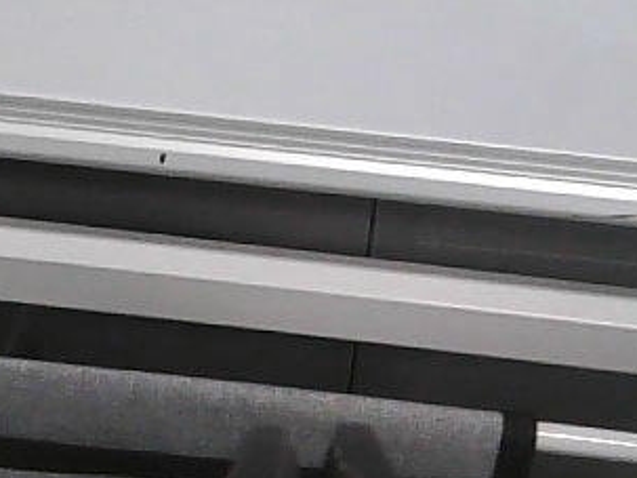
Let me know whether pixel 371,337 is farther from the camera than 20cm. Yes.
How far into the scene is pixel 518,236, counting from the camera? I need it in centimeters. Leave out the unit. 30.9
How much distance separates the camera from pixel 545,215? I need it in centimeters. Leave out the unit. 29.6
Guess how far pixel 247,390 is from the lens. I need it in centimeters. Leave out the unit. 35.5
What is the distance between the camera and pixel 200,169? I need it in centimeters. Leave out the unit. 29.9
